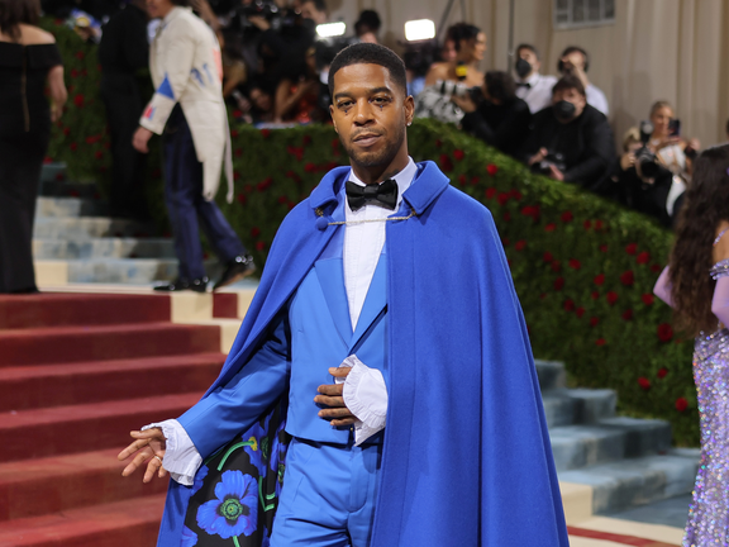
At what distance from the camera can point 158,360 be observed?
18.3 ft

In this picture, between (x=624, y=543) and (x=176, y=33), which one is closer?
(x=624, y=543)

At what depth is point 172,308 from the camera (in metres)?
6.08

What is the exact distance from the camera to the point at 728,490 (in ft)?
14.1

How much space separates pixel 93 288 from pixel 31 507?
2509mm

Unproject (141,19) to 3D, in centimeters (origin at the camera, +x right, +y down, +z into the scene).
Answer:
(-175, -199, 776)

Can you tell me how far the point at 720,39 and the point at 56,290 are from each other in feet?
18.8

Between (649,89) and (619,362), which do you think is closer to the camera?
(619,362)

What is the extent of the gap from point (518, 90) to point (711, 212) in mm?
3901

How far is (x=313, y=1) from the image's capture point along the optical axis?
926 centimetres

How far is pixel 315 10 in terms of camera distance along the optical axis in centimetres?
930

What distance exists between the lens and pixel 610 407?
647 centimetres

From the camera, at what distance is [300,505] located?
220 cm

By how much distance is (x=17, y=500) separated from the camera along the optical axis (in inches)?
162

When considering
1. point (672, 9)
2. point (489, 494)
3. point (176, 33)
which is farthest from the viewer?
point (672, 9)

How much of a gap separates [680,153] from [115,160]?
440 cm

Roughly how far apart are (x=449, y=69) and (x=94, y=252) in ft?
10.6

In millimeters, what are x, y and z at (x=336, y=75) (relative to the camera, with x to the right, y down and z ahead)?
(-66, -463, 2299)

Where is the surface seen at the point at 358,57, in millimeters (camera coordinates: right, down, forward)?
(-13, -498, 2270)

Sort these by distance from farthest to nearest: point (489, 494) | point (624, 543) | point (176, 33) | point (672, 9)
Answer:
1. point (672, 9)
2. point (176, 33)
3. point (624, 543)
4. point (489, 494)

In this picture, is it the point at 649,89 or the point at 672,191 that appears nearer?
the point at 672,191

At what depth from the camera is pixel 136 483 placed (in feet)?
14.8

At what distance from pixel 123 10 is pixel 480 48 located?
2.91 metres
